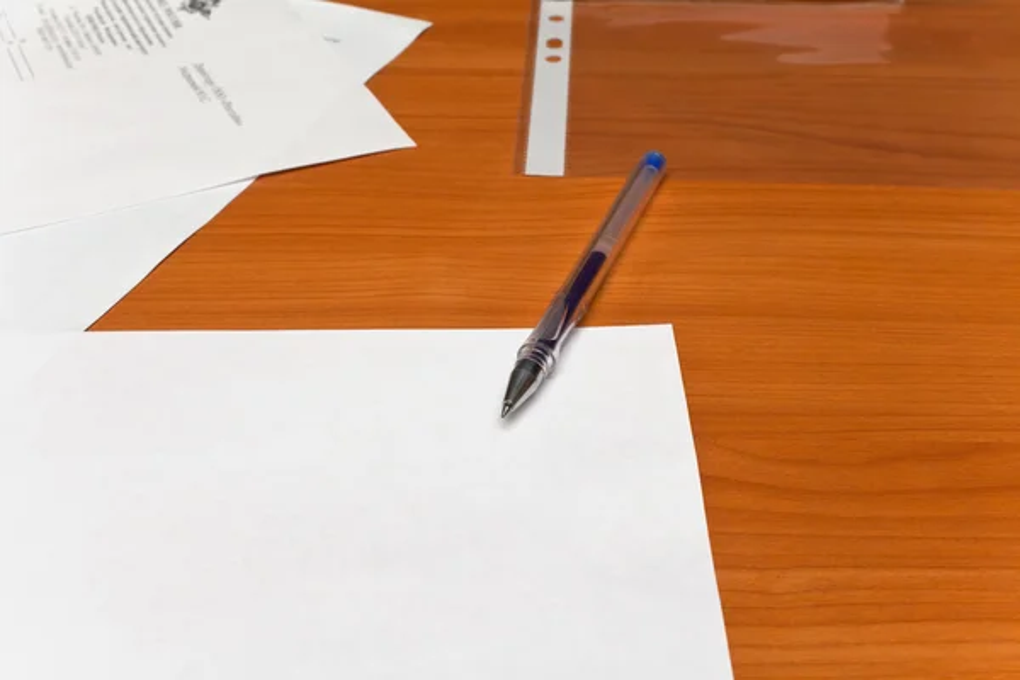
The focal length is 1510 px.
**I'm about to grab the pen. How wide is it? Use mm.**
11

